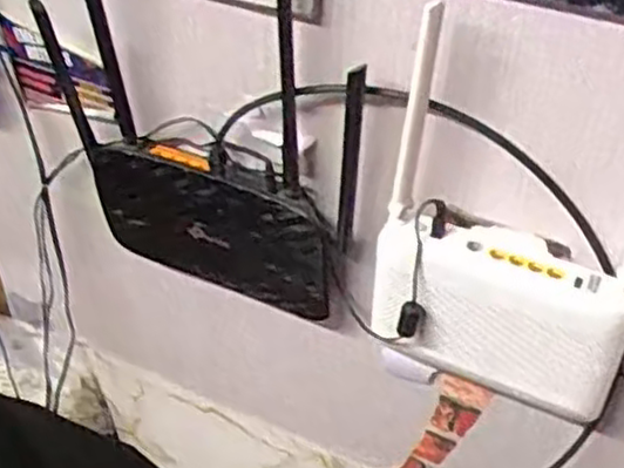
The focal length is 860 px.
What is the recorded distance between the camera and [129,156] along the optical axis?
0.763 m

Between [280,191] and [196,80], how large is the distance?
15.4 centimetres

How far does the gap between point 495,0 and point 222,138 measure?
0.270 m

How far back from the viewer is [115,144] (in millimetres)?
764

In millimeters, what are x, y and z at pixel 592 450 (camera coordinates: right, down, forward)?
(231, 178, 713)

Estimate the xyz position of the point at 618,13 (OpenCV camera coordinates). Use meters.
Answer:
(0.178, -0.128, 0.498)

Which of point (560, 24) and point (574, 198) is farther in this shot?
point (574, 198)

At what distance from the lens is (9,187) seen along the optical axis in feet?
3.151

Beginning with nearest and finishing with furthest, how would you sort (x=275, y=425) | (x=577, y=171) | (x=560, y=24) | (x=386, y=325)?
(x=560, y=24)
(x=577, y=171)
(x=386, y=325)
(x=275, y=425)

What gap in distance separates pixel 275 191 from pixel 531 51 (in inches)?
9.45

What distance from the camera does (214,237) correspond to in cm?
75.9

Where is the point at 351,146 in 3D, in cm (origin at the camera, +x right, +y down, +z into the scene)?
(3.0, -6.7, 65.3)

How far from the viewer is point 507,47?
21.73 inches

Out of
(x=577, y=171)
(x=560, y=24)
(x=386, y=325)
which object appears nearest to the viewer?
(x=560, y=24)

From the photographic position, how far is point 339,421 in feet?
2.972

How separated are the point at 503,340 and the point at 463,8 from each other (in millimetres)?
242

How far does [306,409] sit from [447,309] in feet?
1.131

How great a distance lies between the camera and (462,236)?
0.626 meters

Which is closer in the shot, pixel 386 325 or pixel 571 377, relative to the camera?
pixel 571 377

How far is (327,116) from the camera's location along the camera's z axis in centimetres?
65.4

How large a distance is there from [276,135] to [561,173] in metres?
0.226

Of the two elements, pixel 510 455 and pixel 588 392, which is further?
pixel 510 455

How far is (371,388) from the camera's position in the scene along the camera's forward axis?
861mm
